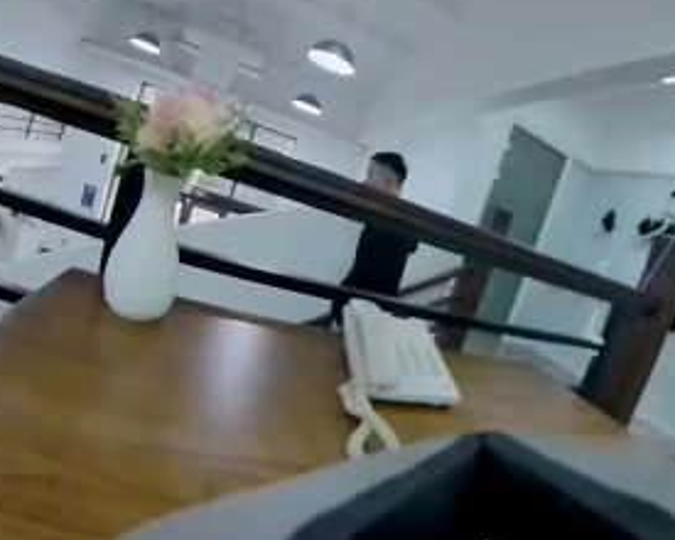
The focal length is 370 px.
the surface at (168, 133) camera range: 48 cm
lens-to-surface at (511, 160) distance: 398 cm
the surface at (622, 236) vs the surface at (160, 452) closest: the surface at (160, 452)
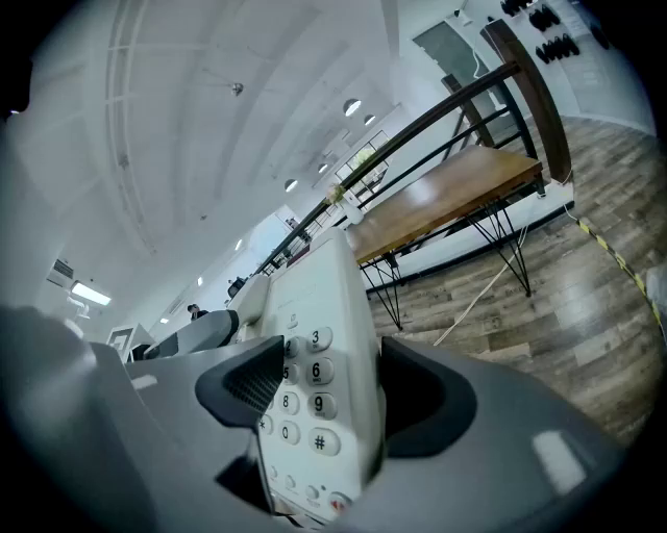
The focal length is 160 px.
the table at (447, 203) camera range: 52 cm
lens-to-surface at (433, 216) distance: 54 cm
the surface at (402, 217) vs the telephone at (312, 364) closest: the telephone at (312, 364)
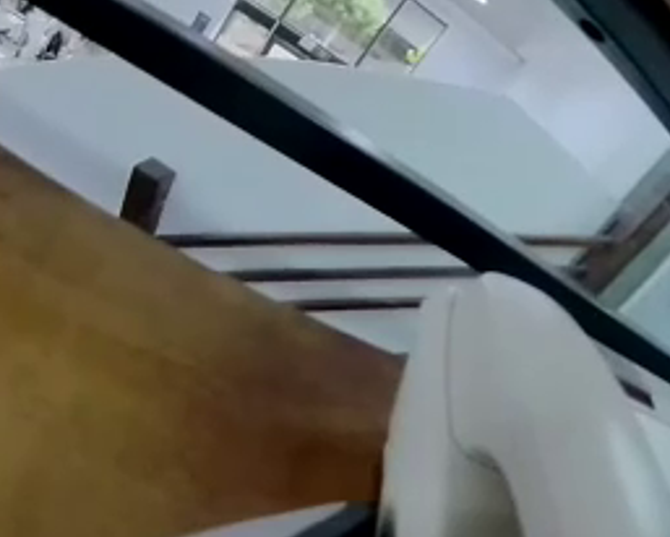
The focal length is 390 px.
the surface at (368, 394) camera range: 25 cm
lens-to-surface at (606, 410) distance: 7 cm
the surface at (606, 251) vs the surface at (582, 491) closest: the surface at (582, 491)
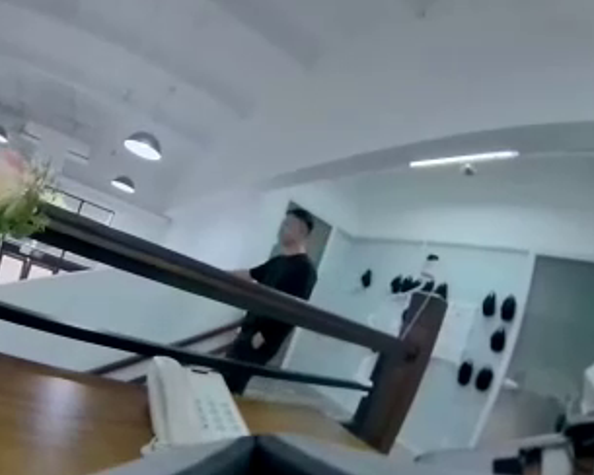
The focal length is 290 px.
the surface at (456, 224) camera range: 400 cm
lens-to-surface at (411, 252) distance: 436 cm
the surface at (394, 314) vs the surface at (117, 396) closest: the surface at (117, 396)
